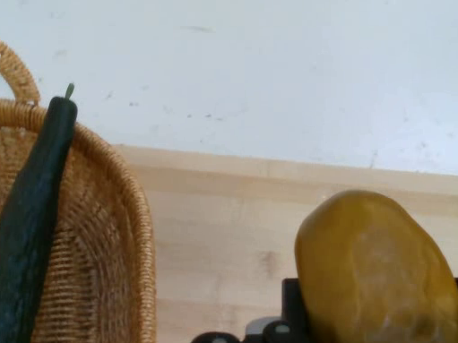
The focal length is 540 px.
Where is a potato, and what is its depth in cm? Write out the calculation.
Position in the image: (381, 294)
Opposite edges: (304, 301), (455, 283)
Apparent size = sqrt((455 - 304)^2 + (301 - 283)^2) = 152 px
Physical size: about 4.5 cm
Distance = focal length * physical size / apparent size = 540 * 4.5 / 152 = 16.0 cm
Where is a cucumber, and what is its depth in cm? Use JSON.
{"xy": [28, 238], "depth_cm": 34.2}
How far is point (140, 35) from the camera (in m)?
0.576
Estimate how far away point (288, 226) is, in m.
0.453
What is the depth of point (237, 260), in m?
0.432
